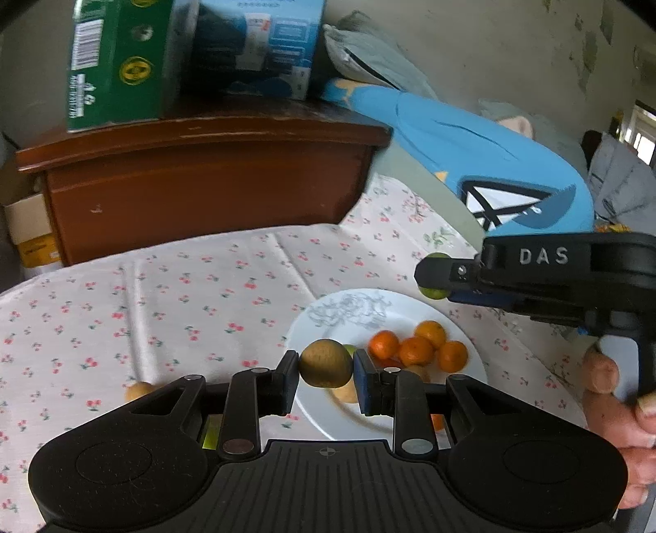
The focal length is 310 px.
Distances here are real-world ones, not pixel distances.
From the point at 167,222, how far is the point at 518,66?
4.352 ft

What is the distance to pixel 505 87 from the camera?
0.86 metres

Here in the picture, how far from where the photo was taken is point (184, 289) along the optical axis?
0.32m

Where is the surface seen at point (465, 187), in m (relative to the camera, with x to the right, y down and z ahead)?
(0.161, -0.112, 0.323)

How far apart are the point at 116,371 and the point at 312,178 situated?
1.139 ft

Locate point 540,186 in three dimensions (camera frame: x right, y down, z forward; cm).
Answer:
(21.3, -9.8, 24.4)

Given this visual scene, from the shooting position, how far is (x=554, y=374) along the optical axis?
0.891 ft

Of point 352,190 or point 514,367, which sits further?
point 352,190

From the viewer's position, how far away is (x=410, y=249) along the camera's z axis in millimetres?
406

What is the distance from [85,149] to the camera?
225 mm

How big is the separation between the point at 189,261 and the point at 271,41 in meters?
0.42

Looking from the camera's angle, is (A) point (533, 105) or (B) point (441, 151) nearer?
(B) point (441, 151)

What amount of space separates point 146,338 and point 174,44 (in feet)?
1.12

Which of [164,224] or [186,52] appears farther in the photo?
[186,52]

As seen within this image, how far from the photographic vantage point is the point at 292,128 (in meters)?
0.34

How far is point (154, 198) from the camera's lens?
0.32 metres

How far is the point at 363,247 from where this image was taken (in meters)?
0.45

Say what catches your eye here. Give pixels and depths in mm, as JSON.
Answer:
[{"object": "brown fruit", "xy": [326, 362], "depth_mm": 143}, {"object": "white plate", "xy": [329, 311], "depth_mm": 326}]
